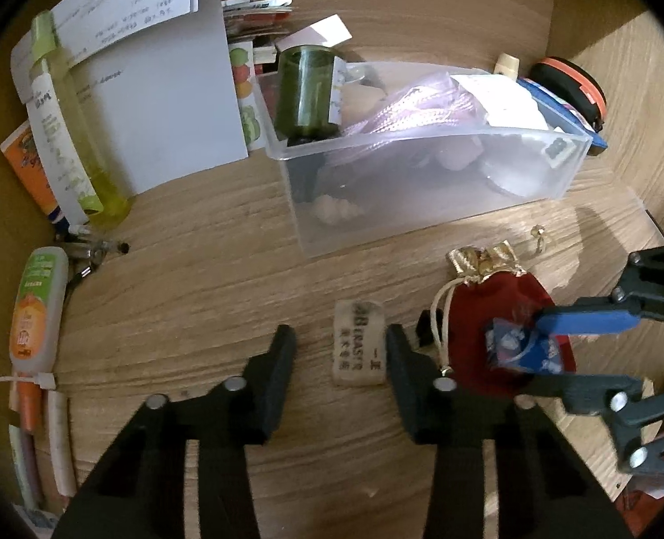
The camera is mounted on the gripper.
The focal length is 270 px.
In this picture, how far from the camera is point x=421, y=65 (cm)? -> 20.7
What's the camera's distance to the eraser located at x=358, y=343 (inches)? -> 4.8
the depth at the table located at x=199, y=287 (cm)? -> 14.9
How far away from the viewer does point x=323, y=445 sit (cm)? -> 10.0
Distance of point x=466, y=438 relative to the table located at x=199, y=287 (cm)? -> 15.1
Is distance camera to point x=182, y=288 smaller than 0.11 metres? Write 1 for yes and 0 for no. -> 0
